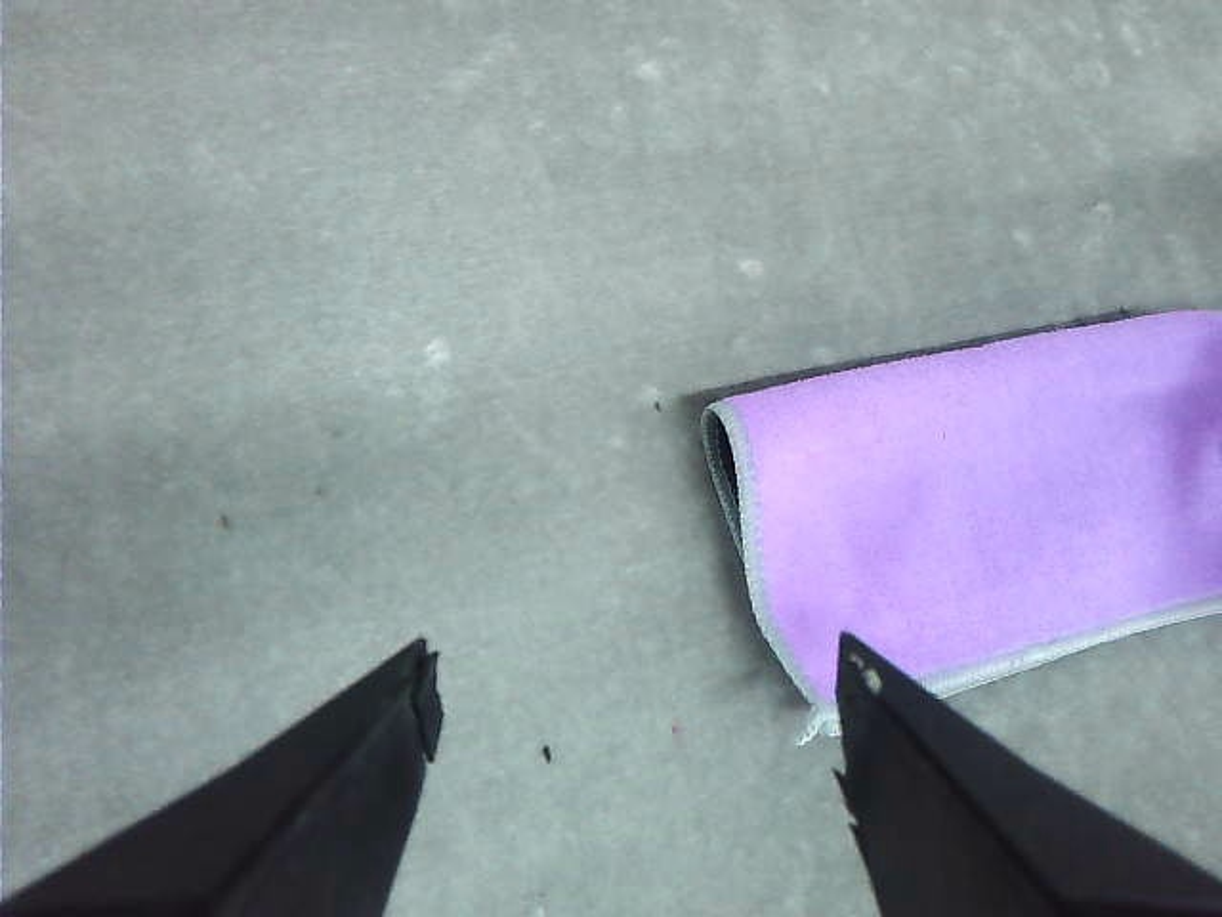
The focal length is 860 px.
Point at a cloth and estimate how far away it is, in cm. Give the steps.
Location: (999, 507)
Edges: (956, 350), (1030, 666)
Size in pixels = √((1030 - 956)² + (666 - 350)²) = 325 px
Actual size ≈ 12.1 cm
Depth = focal length · actual size / size in pixels = 860 · 12.1 / 325 = 32.0 cm
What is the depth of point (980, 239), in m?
0.374
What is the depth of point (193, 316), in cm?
28.7
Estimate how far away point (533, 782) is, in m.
0.280
